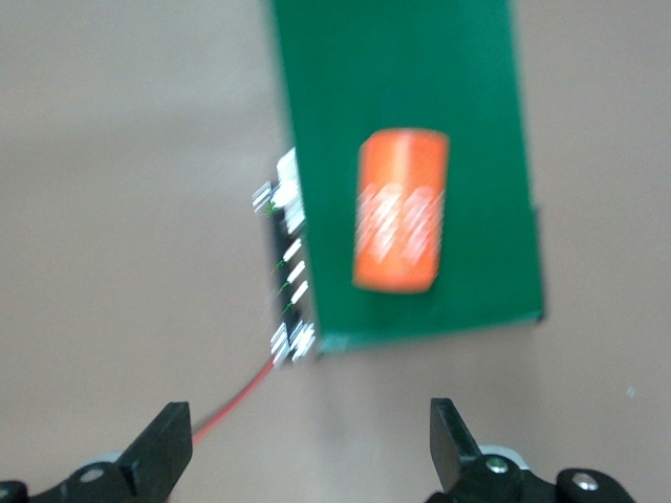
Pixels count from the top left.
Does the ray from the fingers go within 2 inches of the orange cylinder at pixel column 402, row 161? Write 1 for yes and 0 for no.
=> 0
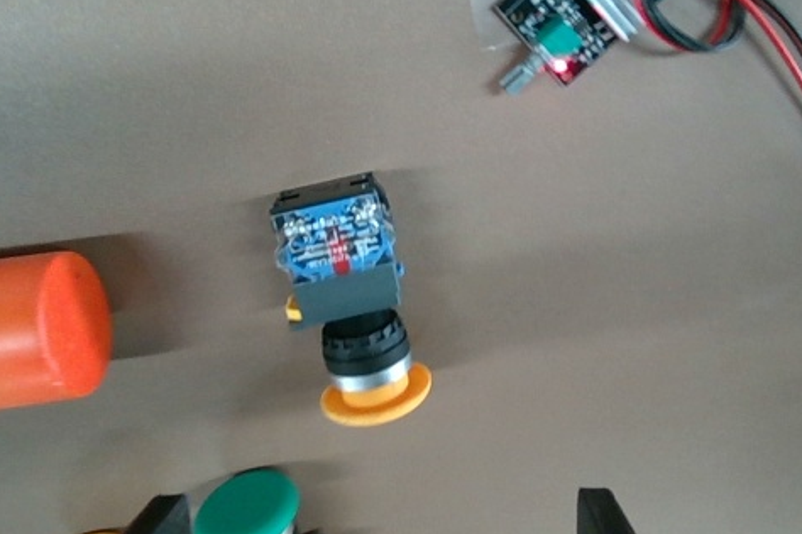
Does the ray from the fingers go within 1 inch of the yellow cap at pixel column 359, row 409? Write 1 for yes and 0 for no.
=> 1
